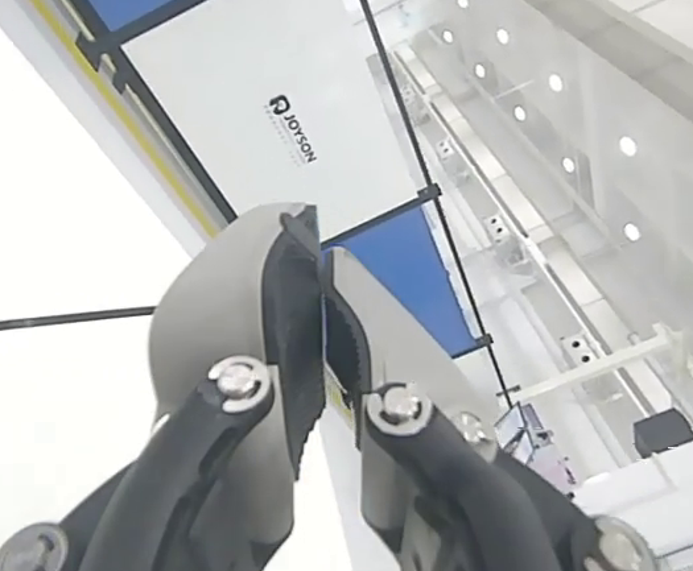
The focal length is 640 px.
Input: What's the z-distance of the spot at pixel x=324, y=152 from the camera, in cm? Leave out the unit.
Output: 244.1
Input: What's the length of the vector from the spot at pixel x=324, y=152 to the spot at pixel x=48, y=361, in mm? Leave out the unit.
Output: 2166
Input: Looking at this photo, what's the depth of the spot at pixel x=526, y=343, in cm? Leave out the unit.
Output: 540.9
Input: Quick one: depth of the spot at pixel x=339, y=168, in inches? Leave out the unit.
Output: 98.7
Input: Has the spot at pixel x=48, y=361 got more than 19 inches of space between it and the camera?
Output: no
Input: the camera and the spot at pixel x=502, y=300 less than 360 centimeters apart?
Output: no
